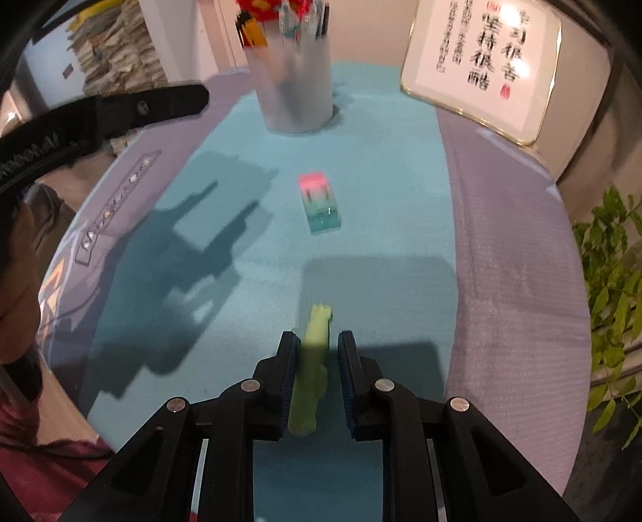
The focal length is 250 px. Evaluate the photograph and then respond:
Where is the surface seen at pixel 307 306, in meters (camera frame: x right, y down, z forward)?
(-0.007, 0.025, 0.133)

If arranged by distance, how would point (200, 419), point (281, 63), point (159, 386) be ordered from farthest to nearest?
1. point (281, 63)
2. point (159, 386)
3. point (200, 419)

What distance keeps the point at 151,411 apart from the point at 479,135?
384mm

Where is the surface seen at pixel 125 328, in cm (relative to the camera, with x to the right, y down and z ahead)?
(-14.0, 4.6, 13.2)

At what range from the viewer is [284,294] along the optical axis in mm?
138

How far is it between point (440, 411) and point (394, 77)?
413mm

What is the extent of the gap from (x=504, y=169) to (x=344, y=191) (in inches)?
6.68

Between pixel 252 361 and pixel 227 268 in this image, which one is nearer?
pixel 252 361

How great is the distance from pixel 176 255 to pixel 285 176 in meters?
0.103

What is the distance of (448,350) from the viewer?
11.5 centimetres

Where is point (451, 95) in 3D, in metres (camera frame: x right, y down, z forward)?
(0.160, -0.207, 0.225)

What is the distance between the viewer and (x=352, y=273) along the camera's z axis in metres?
0.142

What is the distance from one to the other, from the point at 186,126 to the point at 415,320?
13.55 inches

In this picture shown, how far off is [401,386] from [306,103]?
218 millimetres

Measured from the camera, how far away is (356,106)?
242 mm

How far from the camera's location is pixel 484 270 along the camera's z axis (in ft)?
0.446

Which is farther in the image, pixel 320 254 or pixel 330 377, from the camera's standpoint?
pixel 320 254

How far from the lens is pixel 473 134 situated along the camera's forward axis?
0.212 meters

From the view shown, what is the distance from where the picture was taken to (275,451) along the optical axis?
96 mm

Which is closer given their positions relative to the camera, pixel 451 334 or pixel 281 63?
pixel 451 334

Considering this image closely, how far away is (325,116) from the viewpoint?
0.213 metres

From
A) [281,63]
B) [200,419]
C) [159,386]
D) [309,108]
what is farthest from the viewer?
[309,108]

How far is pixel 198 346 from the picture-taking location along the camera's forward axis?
0.125 m
